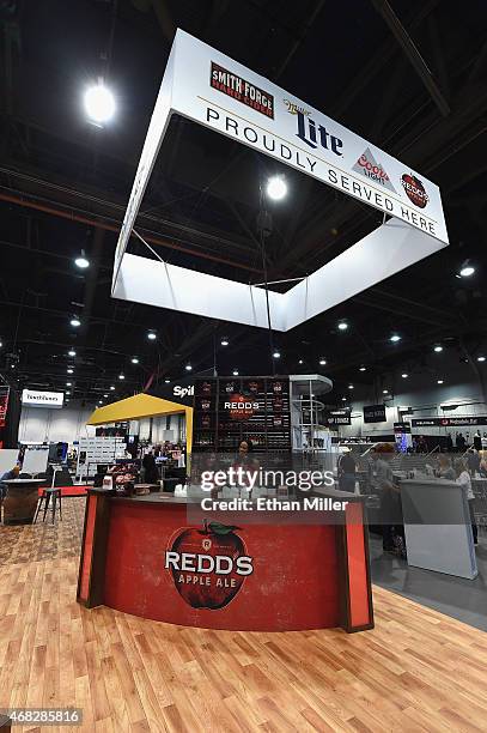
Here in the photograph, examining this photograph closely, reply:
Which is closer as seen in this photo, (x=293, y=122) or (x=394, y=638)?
(x=293, y=122)

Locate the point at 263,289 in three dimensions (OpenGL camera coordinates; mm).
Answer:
(272, 1032, -4668)

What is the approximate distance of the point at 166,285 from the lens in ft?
12.9

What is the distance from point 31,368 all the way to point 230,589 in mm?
17236

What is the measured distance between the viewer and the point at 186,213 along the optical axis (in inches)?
207

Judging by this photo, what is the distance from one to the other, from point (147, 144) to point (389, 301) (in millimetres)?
7222

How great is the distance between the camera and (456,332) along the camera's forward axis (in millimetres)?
9336

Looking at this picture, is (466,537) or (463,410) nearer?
(466,537)

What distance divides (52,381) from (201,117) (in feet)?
72.3

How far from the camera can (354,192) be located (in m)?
2.15

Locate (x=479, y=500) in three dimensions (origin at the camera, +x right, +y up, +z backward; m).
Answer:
(4.33, -2.45, -6.41)

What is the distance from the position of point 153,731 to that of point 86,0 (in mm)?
5007

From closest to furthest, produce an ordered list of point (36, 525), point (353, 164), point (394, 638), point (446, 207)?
point (353, 164), point (394, 638), point (446, 207), point (36, 525)

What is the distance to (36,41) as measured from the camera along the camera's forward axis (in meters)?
3.08

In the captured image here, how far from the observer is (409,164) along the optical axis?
11.1ft

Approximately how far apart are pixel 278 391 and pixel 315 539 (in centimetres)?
231

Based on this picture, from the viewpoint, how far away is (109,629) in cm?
276

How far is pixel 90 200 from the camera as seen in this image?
14.2 ft

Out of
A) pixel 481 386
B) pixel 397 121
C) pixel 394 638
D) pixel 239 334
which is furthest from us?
pixel 481 386

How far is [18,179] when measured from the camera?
13.2 feet

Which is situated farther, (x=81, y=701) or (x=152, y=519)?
(x=152, y=519)

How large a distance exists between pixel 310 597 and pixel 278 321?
305cm

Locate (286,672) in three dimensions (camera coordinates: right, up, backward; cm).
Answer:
(27, -192, -220)
